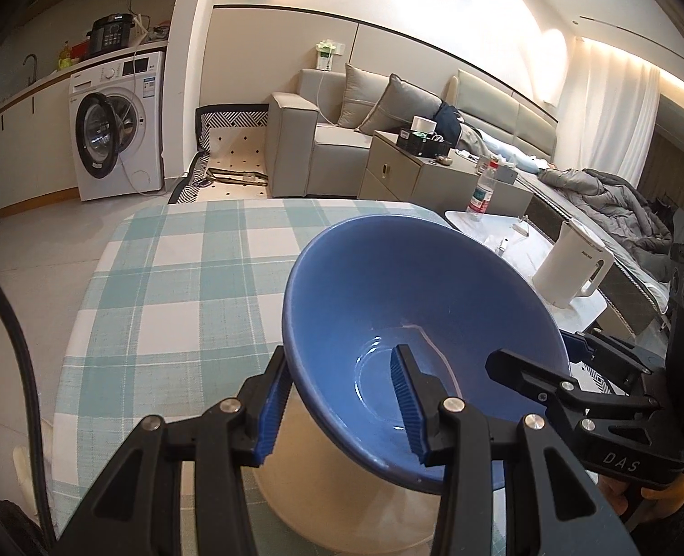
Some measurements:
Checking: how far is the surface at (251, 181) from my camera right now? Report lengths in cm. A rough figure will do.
about 158 centimeters
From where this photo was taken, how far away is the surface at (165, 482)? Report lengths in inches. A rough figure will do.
about 2 inches
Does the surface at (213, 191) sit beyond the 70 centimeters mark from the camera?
yes
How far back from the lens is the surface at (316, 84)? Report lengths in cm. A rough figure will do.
about 154 centimeters
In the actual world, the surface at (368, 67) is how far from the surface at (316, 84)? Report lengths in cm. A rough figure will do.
about 47 centimeters
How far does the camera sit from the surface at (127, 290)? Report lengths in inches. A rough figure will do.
about 11 inches
